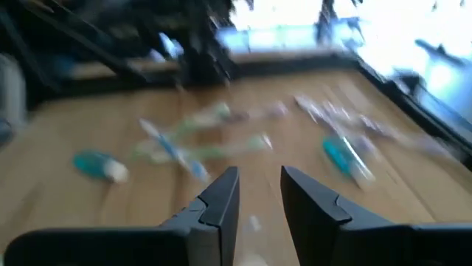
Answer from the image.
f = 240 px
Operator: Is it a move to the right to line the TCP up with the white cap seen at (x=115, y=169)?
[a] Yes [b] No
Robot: b
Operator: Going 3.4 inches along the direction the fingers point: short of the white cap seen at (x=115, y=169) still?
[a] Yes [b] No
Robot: a
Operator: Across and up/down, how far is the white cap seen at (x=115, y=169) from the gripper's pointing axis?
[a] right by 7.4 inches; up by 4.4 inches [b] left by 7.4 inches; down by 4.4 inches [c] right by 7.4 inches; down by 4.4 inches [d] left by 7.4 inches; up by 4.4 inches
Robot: b
